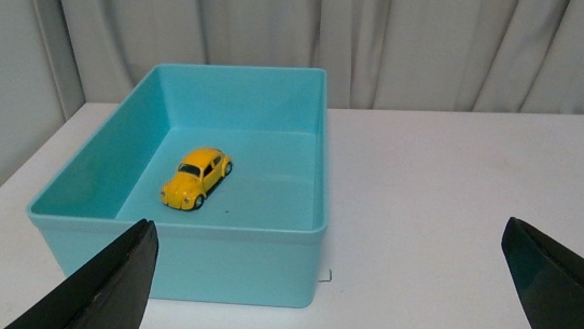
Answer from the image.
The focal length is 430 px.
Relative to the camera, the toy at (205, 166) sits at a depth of 47.7 centimetres.
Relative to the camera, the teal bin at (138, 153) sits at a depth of 52.1 centimetres.
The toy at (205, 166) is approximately 4.6 centimetres in width.
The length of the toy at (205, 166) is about 8.4 centimetres.
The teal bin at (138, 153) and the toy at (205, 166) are 10.0 centimetres apart.
